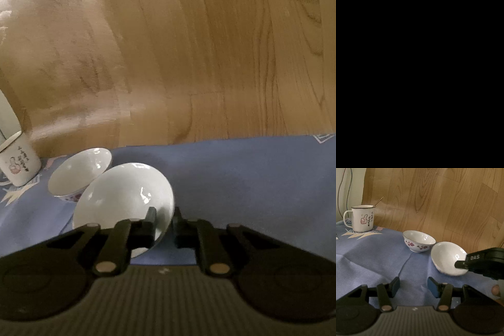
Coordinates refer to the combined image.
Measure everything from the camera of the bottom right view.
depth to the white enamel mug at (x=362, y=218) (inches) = 10
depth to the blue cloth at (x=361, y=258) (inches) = 6
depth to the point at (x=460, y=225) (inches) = 14
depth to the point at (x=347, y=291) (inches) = 4
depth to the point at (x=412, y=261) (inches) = 8
